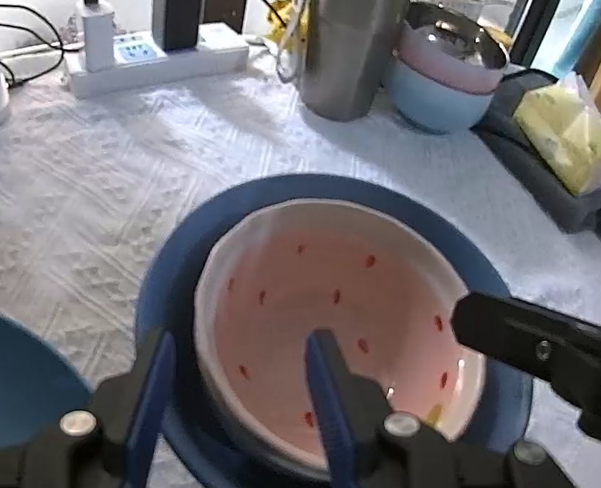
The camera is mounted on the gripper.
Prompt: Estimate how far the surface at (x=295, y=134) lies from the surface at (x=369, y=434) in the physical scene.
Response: approx. 31.8 centimetres

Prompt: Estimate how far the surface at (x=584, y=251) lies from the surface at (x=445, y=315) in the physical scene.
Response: approx. 27.6 centimetres

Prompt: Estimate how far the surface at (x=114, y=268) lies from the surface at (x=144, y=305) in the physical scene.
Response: approx. 11.2 centimetres

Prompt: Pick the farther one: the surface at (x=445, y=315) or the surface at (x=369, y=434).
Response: the surface at (x=445, y=315)

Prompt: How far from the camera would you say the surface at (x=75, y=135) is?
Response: approx. 30.7 centimetres

